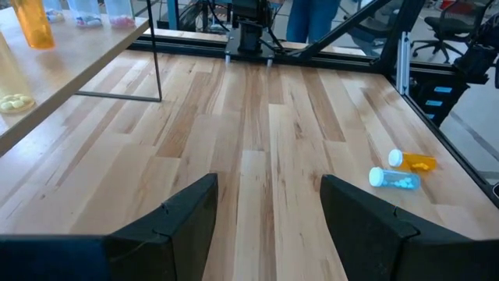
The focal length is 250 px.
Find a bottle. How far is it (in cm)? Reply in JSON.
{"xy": [383, 178], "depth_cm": 34.2}
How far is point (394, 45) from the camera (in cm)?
61.2
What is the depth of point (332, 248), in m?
0.279
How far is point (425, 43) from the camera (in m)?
3.127
